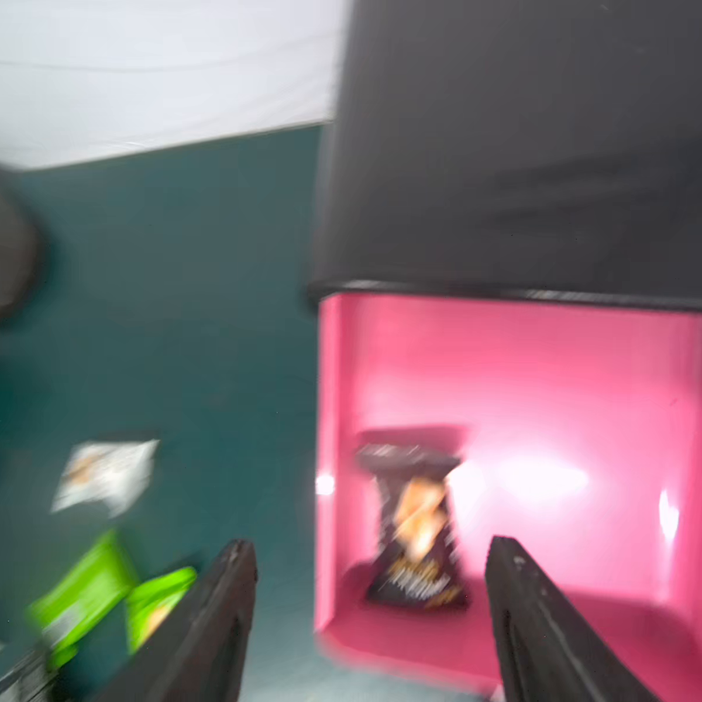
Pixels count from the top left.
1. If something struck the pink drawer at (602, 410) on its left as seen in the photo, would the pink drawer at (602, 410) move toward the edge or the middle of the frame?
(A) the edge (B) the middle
A
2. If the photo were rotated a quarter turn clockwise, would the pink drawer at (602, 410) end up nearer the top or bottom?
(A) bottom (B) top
A
